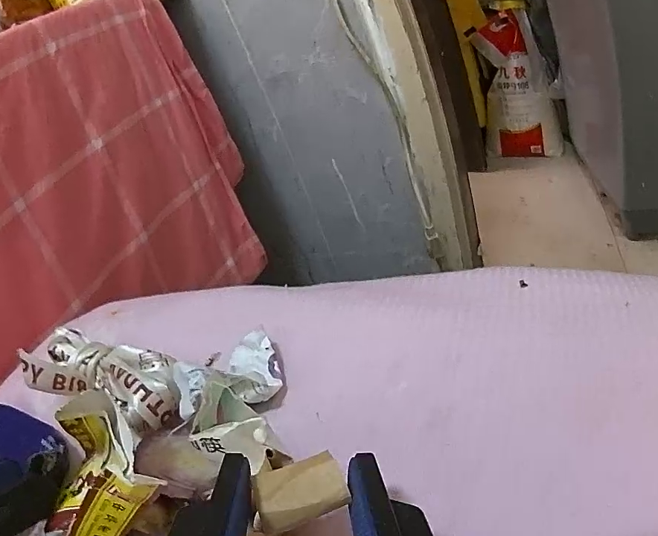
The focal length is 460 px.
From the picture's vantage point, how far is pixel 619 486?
10.5cm

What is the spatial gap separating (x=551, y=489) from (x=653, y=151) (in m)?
0.971

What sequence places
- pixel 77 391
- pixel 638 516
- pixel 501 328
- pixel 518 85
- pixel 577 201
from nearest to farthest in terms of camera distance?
pixel 638 516, pixel 501 328, pixel 77 391, pixel 577 201, pixel 518 85

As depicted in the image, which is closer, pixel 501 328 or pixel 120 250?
pixel 501 328

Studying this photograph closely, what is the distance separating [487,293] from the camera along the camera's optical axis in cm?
20.0

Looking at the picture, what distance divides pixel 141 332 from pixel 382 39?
1.476 feet

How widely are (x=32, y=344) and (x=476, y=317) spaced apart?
1.130 feet

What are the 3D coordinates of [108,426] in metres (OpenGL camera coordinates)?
(-0.086, -0.059, -0.155)

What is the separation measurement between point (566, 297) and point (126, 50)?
46.1 cm

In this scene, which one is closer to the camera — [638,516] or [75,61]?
[638,516]

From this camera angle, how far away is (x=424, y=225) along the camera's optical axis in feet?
2.159

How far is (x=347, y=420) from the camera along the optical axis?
0.541 ft

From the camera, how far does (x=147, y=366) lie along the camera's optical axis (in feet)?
0.644

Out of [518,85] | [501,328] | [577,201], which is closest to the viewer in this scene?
[501,328]

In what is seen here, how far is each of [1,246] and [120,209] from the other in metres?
0.135

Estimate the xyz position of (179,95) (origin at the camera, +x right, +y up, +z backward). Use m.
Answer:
(-0.167, 0.207, -0.487)

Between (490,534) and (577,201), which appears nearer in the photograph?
(490,534)

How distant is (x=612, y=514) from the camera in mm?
99

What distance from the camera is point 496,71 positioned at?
4.256 ft

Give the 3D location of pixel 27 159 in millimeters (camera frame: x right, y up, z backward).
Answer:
(-247, 103, -317)

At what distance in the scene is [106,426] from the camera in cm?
15.6

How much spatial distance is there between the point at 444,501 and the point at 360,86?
1.742 ft

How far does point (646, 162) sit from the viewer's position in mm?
799
